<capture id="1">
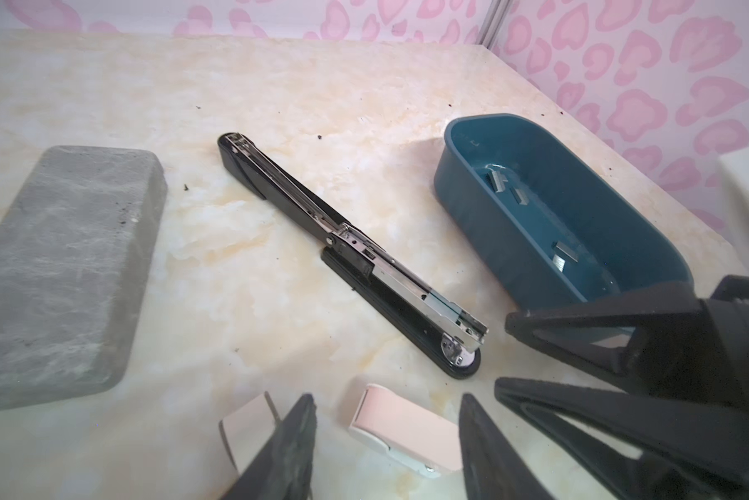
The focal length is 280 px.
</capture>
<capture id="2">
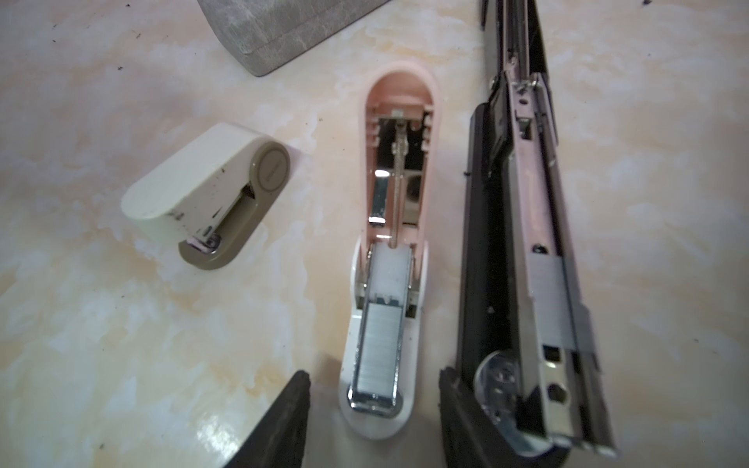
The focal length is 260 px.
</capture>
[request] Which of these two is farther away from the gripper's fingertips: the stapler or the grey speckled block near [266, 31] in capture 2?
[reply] grey speckled block
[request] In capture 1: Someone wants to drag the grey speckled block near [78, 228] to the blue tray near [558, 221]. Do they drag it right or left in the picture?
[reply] right
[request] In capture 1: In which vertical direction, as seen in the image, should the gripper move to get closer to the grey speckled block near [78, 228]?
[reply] up
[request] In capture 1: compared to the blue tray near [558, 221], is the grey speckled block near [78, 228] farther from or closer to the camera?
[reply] closer
